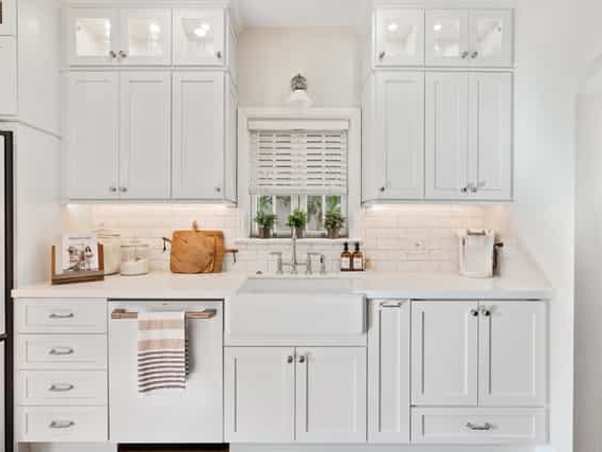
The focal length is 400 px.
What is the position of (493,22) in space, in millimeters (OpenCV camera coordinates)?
(1242, -1311, 2612)

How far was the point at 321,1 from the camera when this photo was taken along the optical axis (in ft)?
8.64

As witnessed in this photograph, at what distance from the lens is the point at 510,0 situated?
258 centimetres

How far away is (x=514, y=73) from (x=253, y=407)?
2.57 meters

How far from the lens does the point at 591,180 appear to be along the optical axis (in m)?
2.02

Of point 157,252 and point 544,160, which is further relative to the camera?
point 157,252

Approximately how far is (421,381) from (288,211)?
150 centimetres

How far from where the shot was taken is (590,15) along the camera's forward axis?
6.27 feet

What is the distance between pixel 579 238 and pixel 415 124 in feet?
3.68

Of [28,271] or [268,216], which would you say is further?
[268,216]

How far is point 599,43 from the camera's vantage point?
1853 mm

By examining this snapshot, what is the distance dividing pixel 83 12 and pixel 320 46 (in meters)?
1.59

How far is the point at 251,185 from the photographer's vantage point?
117 inches

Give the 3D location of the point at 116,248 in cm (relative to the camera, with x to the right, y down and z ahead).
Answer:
(-127, 15, 277)

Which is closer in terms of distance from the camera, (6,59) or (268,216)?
(6,59)

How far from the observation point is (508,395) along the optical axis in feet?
7.28

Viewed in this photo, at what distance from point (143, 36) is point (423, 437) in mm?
2987

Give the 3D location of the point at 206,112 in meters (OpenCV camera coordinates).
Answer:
(-0.61, -0.73, 2.59)

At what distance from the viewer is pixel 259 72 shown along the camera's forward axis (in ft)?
9.72

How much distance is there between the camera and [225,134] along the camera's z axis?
2.60 meters

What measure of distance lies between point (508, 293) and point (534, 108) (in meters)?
1.10
